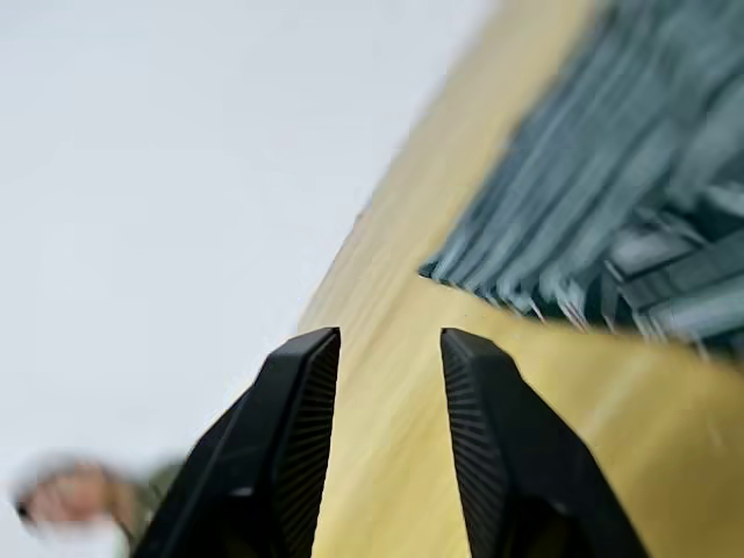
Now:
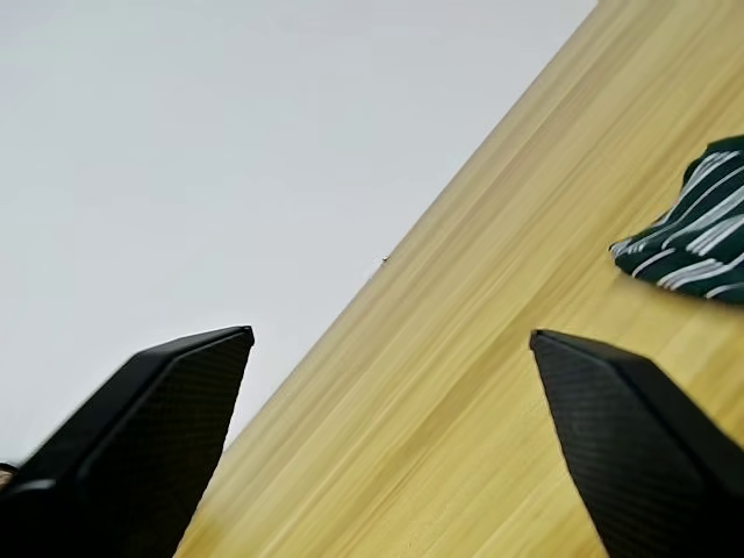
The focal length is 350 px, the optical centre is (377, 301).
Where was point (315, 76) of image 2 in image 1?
[268, 21]
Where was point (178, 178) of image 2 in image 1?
[158, 139]
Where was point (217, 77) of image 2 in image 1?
[177, 35]
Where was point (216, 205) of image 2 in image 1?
[197, 160]
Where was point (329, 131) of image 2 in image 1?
[289, 75]
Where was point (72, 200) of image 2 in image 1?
[69, 171]
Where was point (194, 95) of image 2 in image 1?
[159, 57]
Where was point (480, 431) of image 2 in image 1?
[410, 299]
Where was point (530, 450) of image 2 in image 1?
[436, 299]
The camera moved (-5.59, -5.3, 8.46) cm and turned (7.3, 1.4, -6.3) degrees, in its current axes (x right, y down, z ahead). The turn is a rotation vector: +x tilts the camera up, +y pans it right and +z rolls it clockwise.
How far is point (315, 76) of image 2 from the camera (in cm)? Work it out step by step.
Same point in image 1: (268, 21)
Lens distortion: small
Without the rotation = (268, 21) rotated by (-7.3, -1.4, 6.3) degrees = (295, 77)
Shift in x = 295 - 315 = -20 px
Pixels from centre = 295 - 377 = -82 px
Depth = (focal length * move right - pixels from centre * move ahead) / shift = (350 * (-5.59) - (-82) * 8.46) / (-20) = (-1956.5 - (-693.72)) / (-20) = -1262.78 / (-20) = 63.1 cm
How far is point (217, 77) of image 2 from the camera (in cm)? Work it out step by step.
Same point in image 1: (177, 35)
Lens distortion: small
Without the rotation = (177, 35) rotated by (-7.3, -1.4, 6.3) degrees = (209, 78)
Shift in x = 209 - 217 = -8 px, too small to triangulate
Depth by eye ≈ 60.5 cm
